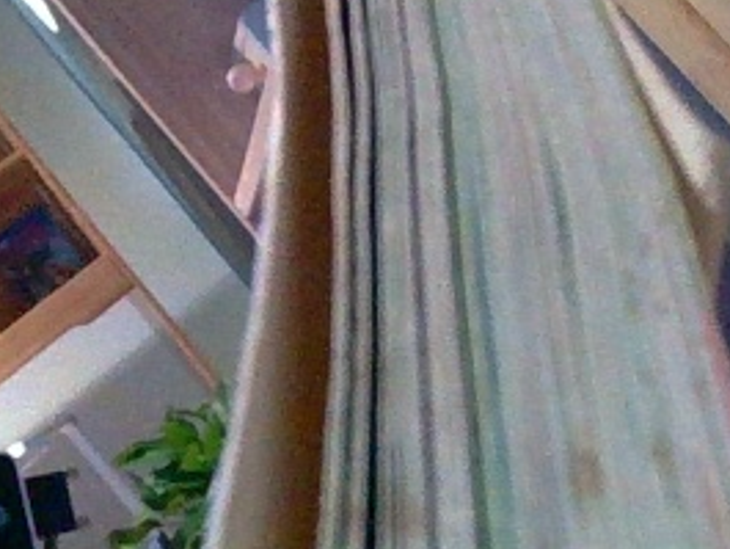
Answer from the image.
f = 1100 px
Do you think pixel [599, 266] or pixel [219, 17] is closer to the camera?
Pixel [599, 266].
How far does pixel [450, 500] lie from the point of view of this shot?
2.6 in.
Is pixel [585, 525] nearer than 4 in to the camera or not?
Yes.
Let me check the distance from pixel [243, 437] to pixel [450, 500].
0.5 in.
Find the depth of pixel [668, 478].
2.6 in.
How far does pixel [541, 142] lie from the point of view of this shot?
2.8 in.
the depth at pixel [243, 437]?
2.7 in.
